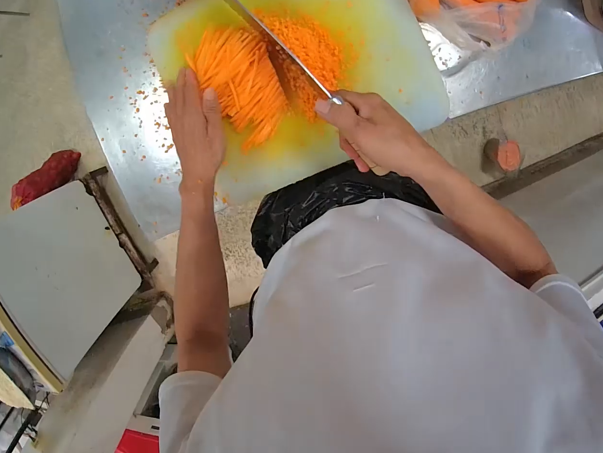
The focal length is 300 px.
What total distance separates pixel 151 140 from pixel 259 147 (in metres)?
0.210

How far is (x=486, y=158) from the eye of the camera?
1.228m

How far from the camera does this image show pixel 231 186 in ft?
1.505

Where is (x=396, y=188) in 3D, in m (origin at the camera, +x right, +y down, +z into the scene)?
(0.130, -0.051, 0.391)

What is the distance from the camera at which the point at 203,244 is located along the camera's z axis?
36.8 centimetres

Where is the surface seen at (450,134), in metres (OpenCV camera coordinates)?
(0.704, -0.427, 1.219)

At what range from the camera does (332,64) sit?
1.203 ft

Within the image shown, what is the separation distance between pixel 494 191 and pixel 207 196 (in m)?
1.387

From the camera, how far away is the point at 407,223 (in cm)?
30.7

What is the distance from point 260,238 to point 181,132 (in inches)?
8.89

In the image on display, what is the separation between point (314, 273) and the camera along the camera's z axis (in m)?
0.290

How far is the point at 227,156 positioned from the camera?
0.435 m

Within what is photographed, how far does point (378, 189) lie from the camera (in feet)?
1.297

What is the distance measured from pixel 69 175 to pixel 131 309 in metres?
0.788

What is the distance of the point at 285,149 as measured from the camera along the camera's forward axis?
16.84 inches

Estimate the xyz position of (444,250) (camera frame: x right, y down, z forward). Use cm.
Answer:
(13.7, 2.4, 25.9)

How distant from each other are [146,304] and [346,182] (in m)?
1.435
